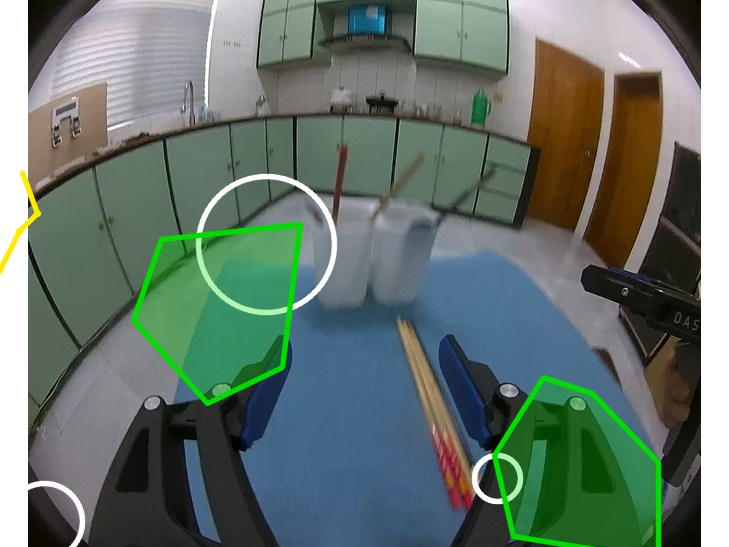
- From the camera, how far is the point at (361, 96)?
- Approximately 2.18 m
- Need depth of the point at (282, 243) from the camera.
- Approximately 1.52 m
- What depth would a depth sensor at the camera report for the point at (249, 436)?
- Approximately 0.06 m
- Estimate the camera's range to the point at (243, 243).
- Approximately 1.49 m
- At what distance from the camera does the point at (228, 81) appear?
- Approximately 1.58 m
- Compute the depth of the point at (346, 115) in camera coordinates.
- Approximately 1.86 m
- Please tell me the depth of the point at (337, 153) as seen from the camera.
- Approximately 2.08 m
